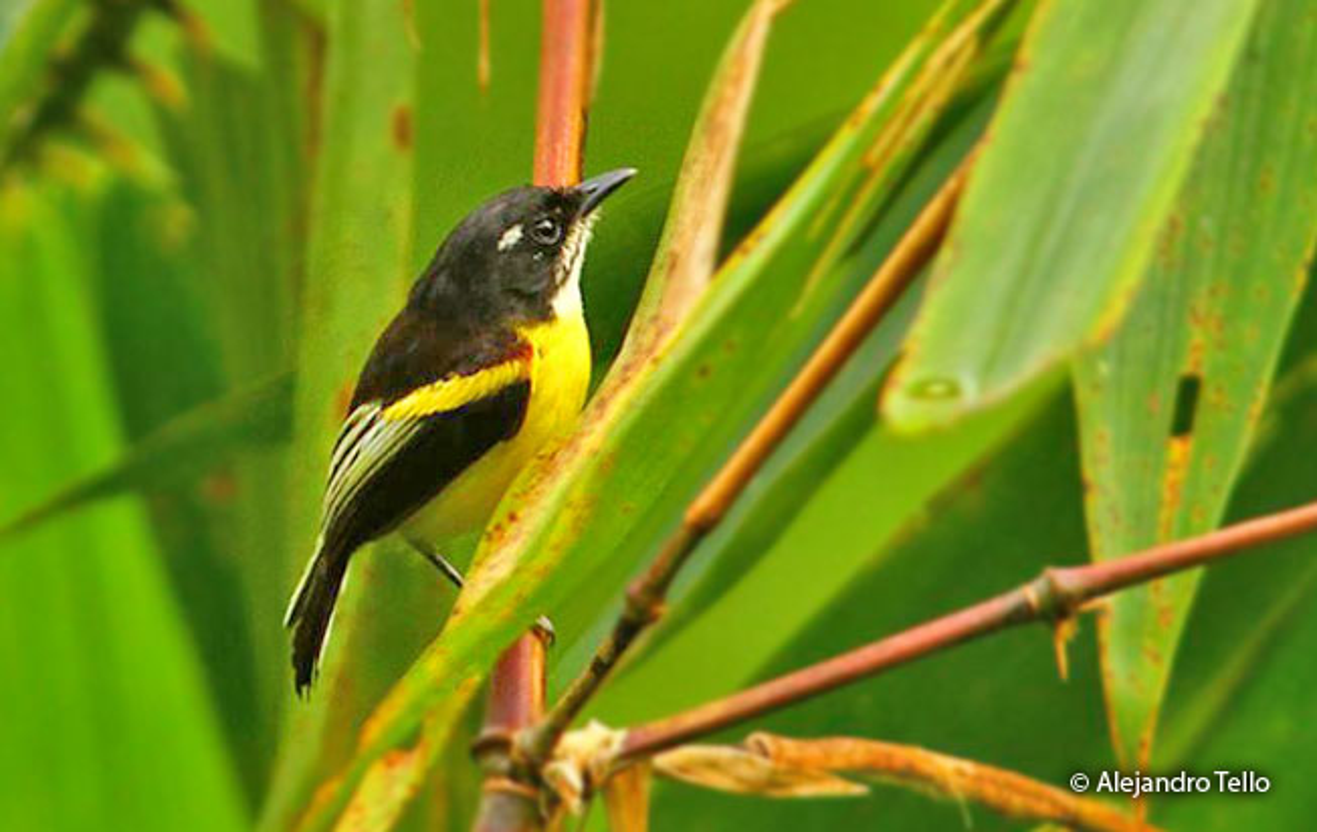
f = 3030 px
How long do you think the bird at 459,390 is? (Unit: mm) 97
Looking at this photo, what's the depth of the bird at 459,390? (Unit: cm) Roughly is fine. 50
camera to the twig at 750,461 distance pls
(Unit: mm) 446
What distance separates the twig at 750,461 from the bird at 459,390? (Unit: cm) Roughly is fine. 7
